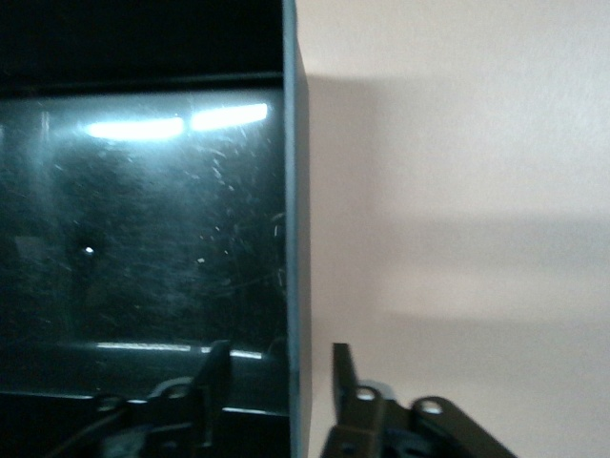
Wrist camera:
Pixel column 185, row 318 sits 249 millimeters from the camera.
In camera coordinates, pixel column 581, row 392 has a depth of 223 millimeters.
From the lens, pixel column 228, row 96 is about 219 millimeters away.
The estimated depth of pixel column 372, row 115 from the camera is 215 millimeters.
